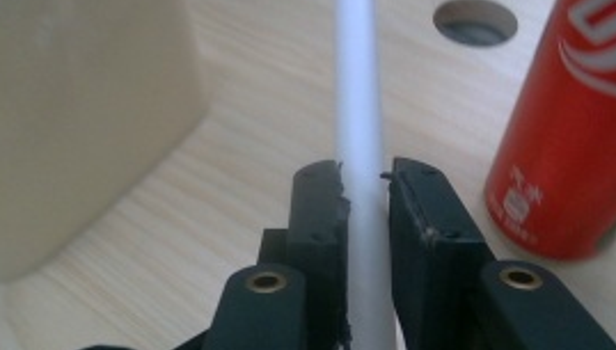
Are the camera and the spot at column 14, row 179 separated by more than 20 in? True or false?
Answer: False.
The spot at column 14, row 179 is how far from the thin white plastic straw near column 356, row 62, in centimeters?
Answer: 13.1 cm.
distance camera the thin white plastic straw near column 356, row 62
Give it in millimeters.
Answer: 132 mm.
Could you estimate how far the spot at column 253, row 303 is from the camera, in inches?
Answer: 2.6 in.
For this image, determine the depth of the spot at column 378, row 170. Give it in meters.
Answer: 0.111 m.
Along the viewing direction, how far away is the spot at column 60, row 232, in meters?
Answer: 0.212 m.
